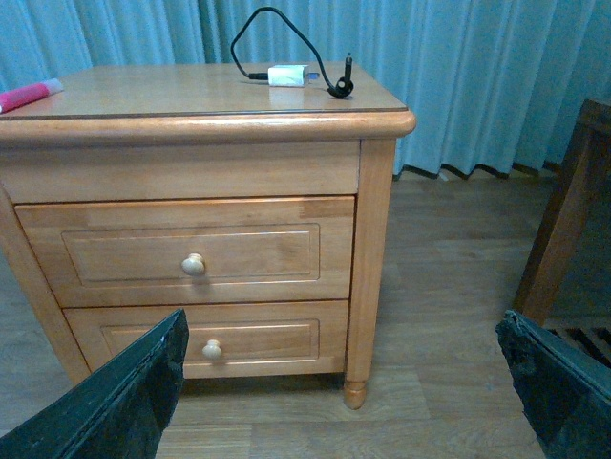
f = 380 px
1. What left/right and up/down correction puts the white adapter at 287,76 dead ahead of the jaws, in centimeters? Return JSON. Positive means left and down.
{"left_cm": 3.3, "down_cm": -0.3}
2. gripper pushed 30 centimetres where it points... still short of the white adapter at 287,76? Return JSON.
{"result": true}
